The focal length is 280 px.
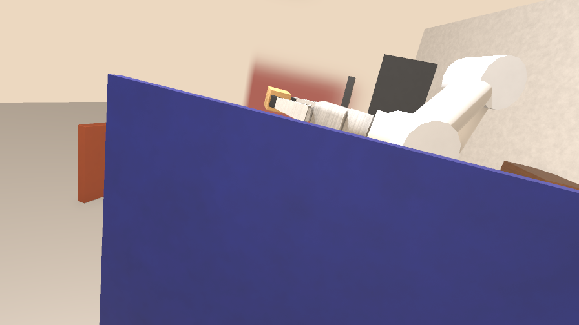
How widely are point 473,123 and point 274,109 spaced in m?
0.40

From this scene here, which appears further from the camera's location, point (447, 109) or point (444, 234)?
point (447, 109)

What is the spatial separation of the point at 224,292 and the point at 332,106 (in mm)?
326

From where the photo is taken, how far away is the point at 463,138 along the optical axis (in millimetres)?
570

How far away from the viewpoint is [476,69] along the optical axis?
0.54 m

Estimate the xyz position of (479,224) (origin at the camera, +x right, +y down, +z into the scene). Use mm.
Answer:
(186, 61, 279)

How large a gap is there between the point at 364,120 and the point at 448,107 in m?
0.14

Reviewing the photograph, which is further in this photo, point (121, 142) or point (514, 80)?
point (514, 80)

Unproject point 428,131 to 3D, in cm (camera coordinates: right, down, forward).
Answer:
(20.0, -4.5, 41.1)

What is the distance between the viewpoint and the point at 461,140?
57.1cm

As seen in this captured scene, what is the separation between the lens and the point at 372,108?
9.276 feet

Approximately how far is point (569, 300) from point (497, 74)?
0.40m

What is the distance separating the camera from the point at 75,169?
2353 millimetres

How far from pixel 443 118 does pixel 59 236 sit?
1915 millimetres

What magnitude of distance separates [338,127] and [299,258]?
22.5 cm

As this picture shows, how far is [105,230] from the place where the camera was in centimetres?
43.0

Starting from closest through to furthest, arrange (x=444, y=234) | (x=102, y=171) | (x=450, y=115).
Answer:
(x=444, y=234) < (x=450, y=115) < (x=102, y=171)

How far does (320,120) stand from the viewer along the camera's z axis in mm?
476

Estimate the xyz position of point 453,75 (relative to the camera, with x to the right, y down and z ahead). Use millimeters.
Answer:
(340, -181, 589)

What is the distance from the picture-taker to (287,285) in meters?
0.36

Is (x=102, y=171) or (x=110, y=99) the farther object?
(x=102, y=171)

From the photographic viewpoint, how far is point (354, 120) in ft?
1.54

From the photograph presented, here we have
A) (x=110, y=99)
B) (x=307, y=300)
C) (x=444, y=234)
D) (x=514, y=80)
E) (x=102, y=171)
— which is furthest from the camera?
(x=102, y=171)
